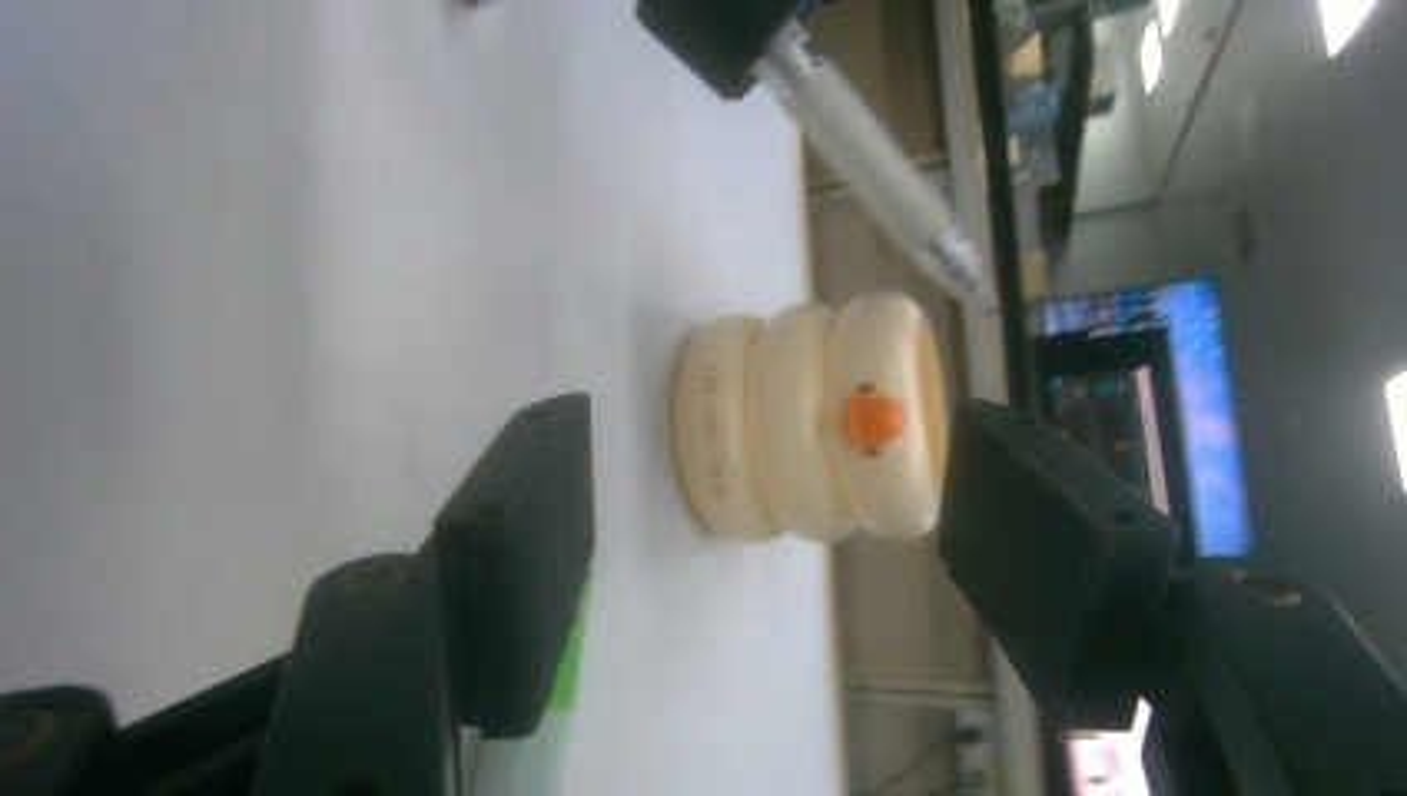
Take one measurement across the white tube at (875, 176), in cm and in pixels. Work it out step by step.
Actual size ≈ 1.0 cm
Opposite edges: (858, 191), (902, 155)
Size in pixels = √((902 − 858)² + (191 − 155)²) = 57 px
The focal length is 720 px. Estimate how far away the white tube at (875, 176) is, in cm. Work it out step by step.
Distance = focal length × actual size / size in pixels = 720 × 1.0 / 57 = 12.6 cm
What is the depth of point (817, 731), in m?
0.43
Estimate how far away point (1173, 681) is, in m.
0.07
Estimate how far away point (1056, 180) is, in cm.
238.1
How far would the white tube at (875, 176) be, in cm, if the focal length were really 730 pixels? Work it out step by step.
Distance = focal length × actual size / size in pixels = 730 × 1.0 / 57 = 12.8 cm
